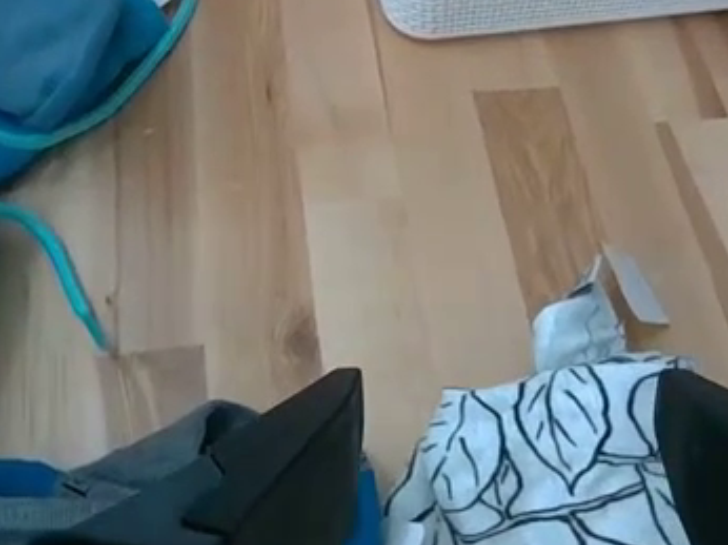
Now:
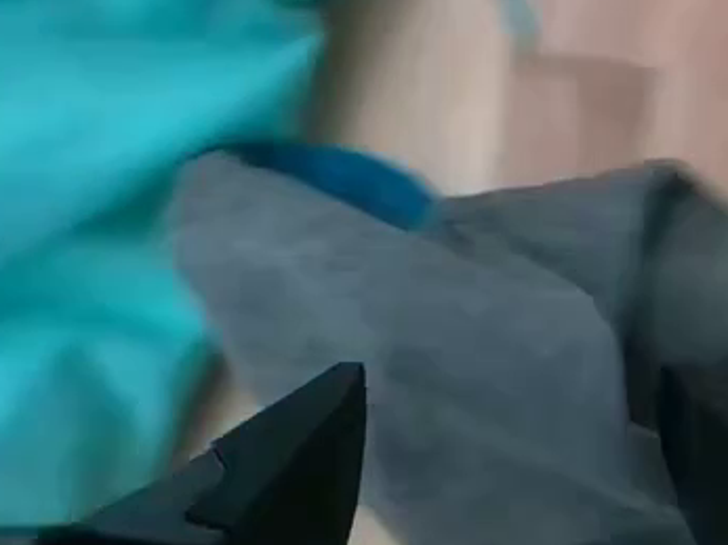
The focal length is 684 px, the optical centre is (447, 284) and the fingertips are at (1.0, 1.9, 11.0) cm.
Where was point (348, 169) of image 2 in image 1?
out of view
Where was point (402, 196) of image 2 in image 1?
[36, 476]
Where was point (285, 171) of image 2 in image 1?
out of view
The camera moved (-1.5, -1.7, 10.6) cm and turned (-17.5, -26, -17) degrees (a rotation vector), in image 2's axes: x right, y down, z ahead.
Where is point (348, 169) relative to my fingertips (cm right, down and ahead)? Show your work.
In image 1: out of view, so can't triangulate
Depth by eye ≈ 14.8 cm
Right of the camera = (x - centre x) × depth / focal length = (348 - 447) × 14.8 / 684 = -2.1 cm
Down from the camera = (y - centre y) × depth / focal length = (169 - 284) × 14.8 / 684 = -2.5 cm
From the fingertips = (right, down, depth) - fingertips = (-2.1, -2.5, 14.8) - (1.0, 1.9, 11.0) = (-3.1, -4.4, 3.8) cm
Between the fingers? no
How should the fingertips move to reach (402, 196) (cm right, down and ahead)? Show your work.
In image 1: (36, 476)
Lens distortion: small, but there's too little parallax to triangulate reliably
Depth by eye ≈ 14.4 cm
Right of the camera = (x - centre x) × depth / focal length = (402 - 447) × 14.4 / 684 = -0.9 cm
Down from the camera = (y - centre y) × depth / focal length = (196 - 284) × 14.4 / 684 = -1.9 cm
From the fingertips = (right, down, depth) - fingertips = (-0.9, -1.9, 14.4) - (1.0, 1.9, 11.0) = (-1.9, -3.8, 3.4) cm
Between the fingers? no
